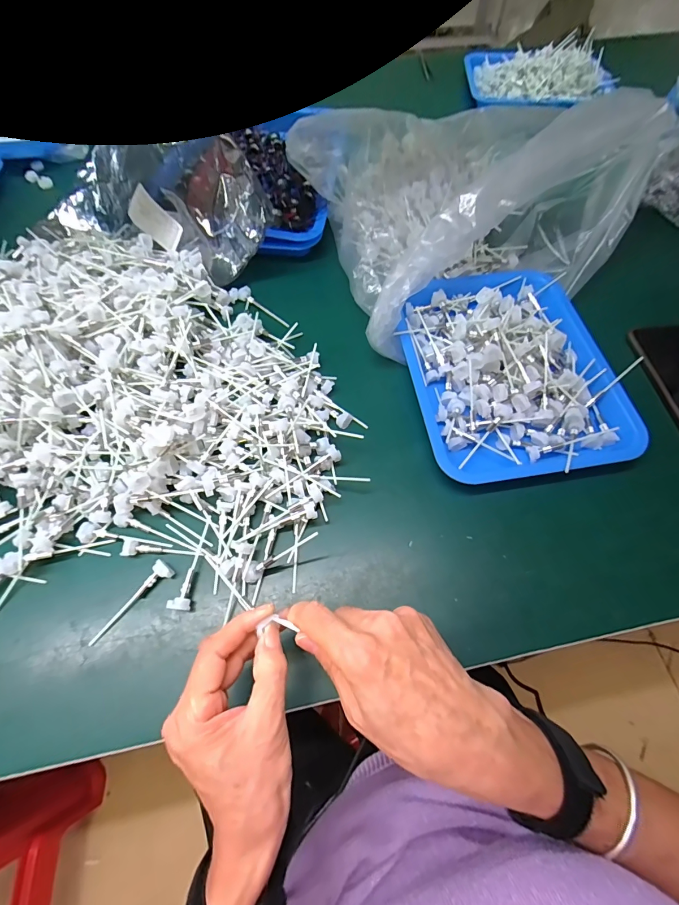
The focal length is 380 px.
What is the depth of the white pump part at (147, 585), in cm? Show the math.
Edges: (162, 560), (90, 646)
Actual size ≈ 10.1 cm
Size in the image = √((162 − 90)² + (646 − 560)²) = 112 px
Depth = focal length × actual size ÷ size in the image = 380 × 10.1 ÷ 112 = 34.3 cm
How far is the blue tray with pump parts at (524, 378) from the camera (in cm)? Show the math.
Edges: (422, 419), (642, 419)
Actual size ≈ 25.1 cm
Size in the image = 642 − 422 = 220 px
Depth = focal length × actual size ÷ size in the image = 380 × 25.1 ÷ 220 = 43.4 cm
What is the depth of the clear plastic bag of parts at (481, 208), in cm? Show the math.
Edges: (287, 135), (668, 135)
Actual size ≈ 48.9 cm
Size in the image = 668 − 287 = 381 px
Depth = focal length × actual size ÷ size in the image = 380 × 48.9 ÷ 381 = 48.8 cm
